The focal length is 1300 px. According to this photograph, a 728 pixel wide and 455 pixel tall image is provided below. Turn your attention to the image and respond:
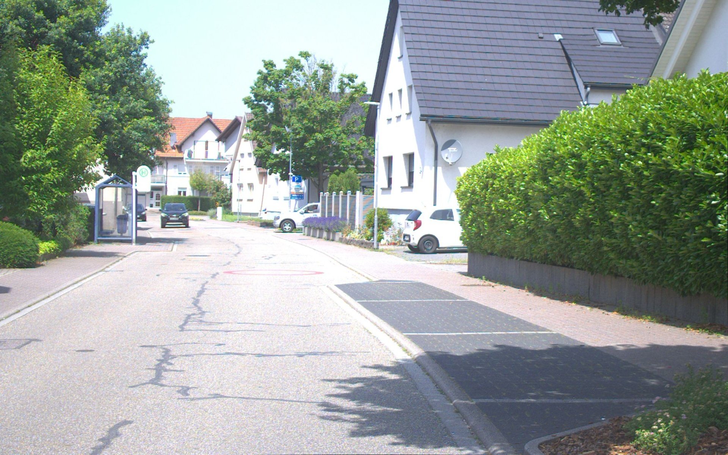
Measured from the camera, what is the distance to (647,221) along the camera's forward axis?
17.4 meters

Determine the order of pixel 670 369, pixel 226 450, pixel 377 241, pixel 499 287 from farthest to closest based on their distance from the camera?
pixel 377 241 → pixel 499 287 → pixel 670 369 → pixel 226 450

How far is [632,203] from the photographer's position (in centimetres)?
1795

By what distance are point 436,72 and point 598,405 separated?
35218 millimetres

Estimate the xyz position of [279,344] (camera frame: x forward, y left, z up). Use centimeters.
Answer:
(1478, 94, -138)

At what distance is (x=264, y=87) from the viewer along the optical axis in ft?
262

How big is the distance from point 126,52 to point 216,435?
43.7 metres

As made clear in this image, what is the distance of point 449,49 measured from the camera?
149ft

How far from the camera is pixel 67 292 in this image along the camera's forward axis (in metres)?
23.2

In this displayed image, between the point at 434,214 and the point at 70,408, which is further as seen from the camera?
the point at 434,214

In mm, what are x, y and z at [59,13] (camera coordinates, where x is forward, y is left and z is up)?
(50210, 11685, 8062)

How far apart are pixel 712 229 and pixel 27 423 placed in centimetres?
909

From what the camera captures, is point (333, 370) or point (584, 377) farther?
point (333, 370)

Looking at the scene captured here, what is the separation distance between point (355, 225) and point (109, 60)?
1209 cm

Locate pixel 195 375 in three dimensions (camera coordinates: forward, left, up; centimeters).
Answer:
(1209, 155, -142)

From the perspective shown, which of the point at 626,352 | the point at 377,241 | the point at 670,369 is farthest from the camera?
the point at 377,241

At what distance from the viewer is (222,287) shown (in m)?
25.1

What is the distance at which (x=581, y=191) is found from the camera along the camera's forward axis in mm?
19905

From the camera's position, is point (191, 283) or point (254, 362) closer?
point (254, 362)

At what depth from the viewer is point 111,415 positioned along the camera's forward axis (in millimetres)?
9688

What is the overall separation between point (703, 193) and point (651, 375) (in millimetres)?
4099

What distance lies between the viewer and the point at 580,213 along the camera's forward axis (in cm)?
2007

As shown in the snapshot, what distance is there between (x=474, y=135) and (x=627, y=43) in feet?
24.2
